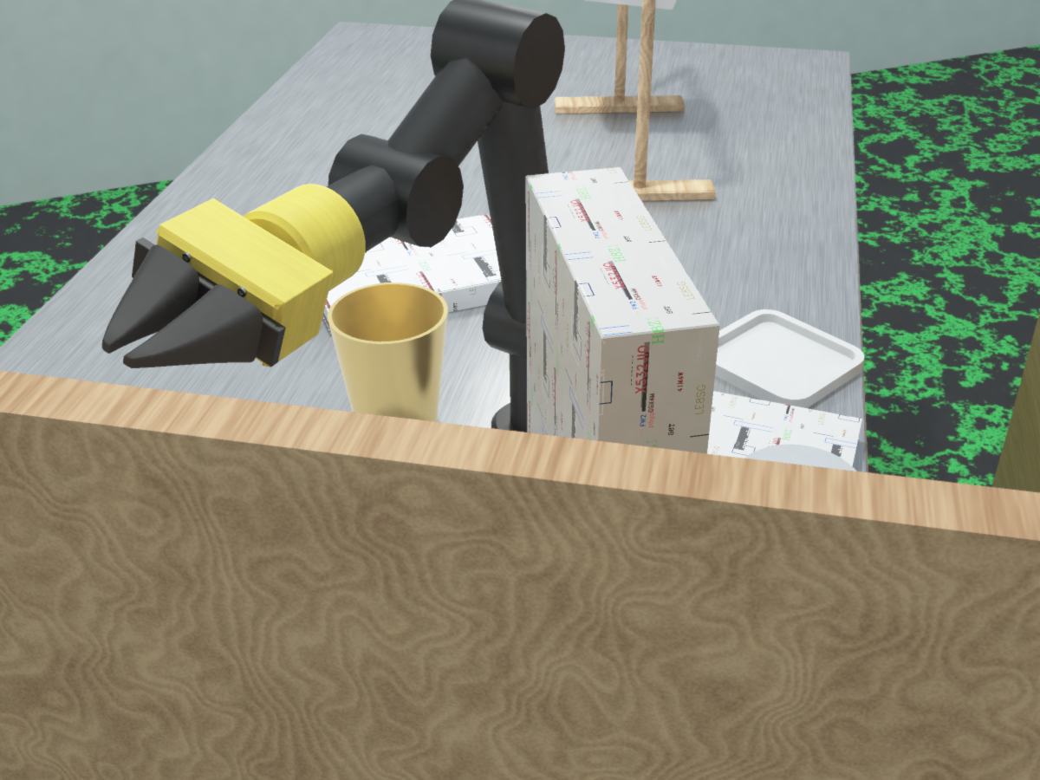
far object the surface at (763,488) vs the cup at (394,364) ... cup at (394,364)
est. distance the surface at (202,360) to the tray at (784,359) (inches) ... 23.8
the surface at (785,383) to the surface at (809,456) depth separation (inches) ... 11.3
